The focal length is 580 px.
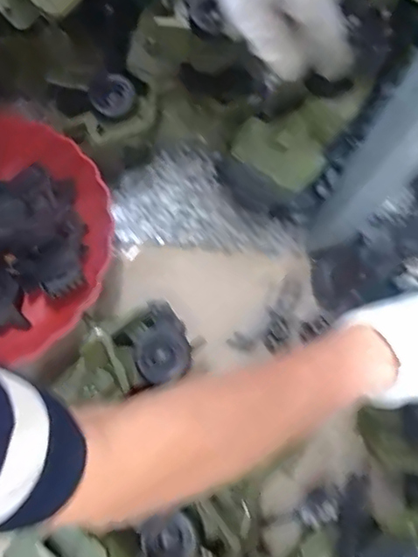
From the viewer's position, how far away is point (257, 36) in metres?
0.375

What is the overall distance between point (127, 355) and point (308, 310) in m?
0.181

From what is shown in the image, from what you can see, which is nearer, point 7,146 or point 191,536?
point 191,536

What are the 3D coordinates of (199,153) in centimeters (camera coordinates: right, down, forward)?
(-1.0, -12.9, 59.7)

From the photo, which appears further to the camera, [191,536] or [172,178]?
[172,178]

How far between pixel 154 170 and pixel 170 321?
182mm

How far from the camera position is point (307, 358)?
1.296ft

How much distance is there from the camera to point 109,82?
0.520 m

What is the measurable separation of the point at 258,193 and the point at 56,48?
0.234 m

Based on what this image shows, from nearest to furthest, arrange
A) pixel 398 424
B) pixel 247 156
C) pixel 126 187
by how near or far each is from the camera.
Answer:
pixel 398 424, pixel 247 156, pixel 126 187

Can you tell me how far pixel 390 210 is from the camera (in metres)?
0.600

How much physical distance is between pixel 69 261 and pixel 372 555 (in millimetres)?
321

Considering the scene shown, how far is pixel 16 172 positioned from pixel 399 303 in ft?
1.191

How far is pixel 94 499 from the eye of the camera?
0.296 meters

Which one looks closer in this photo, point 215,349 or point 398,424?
point 398,424

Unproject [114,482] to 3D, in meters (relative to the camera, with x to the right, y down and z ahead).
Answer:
(-0.049, 0.105, 0.300)

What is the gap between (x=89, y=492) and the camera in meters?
0.294

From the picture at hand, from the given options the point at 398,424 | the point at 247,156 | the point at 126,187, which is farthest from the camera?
the point at 126,187

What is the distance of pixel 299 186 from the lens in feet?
1.688

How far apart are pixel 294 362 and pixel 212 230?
21.9 centimetres

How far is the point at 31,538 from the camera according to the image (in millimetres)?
419

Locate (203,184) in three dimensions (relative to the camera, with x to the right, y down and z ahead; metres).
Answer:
(-0.007, -0.097, 0.590)

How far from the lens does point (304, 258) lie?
0.569 m
